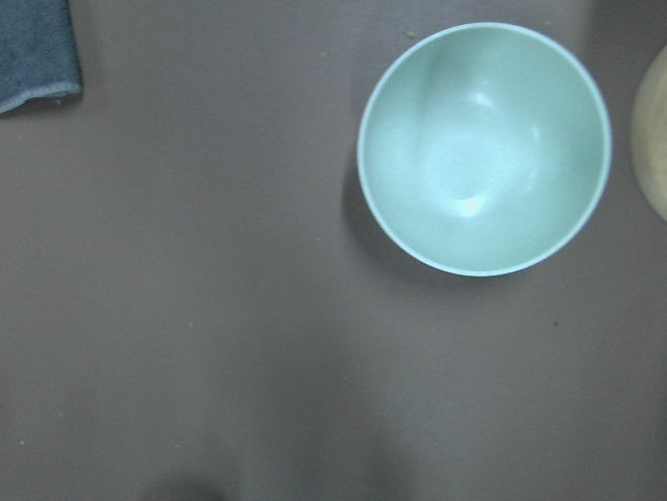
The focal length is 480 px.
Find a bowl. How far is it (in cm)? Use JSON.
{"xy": [485, 143], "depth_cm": 29.7}
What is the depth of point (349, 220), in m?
0.321
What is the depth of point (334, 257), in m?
0.325
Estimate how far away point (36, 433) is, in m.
0.355
